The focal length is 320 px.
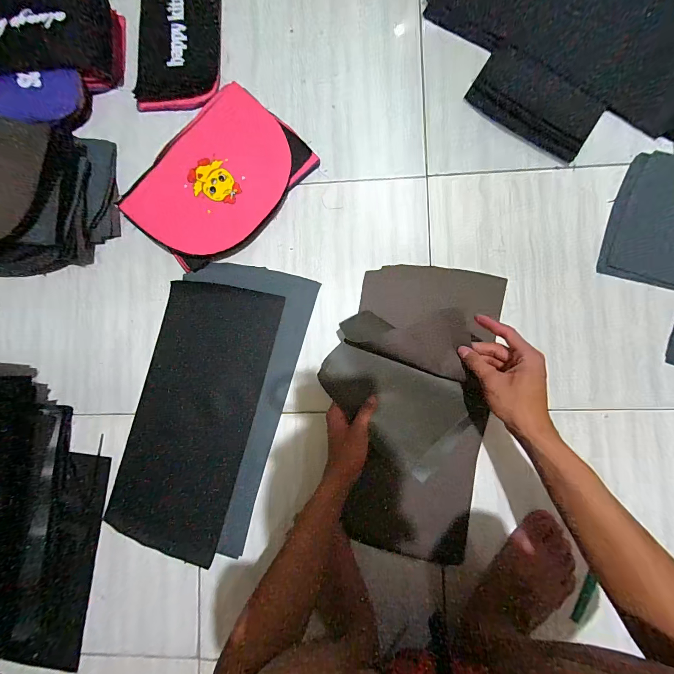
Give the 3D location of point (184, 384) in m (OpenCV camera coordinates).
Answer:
(-0.275, 0.086, 0.577)

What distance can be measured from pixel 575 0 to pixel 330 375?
787 millimetres

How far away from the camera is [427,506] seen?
1.689ft

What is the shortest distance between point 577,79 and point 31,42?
96.4cm

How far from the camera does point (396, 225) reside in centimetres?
55.4

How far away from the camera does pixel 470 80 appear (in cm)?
56.5

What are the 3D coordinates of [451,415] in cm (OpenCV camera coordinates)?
(18.2, 12.6, 51.1)

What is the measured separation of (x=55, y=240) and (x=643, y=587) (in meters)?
0.918

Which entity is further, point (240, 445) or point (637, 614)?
point (240, 445)

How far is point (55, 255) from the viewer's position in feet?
1.883

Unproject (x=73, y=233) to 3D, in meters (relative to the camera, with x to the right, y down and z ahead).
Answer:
(-0.467, -0.183, 0.567)

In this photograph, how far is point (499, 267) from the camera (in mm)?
538

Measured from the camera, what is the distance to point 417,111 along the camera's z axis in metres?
0.563

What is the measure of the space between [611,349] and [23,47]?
44.91 inches

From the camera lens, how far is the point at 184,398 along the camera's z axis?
0.578 metres

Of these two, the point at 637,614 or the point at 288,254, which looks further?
the point at 288,254

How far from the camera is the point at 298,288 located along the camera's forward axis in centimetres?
55.6

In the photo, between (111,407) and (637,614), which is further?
(111,407)

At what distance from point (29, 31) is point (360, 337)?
0.797 metres

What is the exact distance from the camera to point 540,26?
570 mm

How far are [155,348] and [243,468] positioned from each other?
10.48 inches
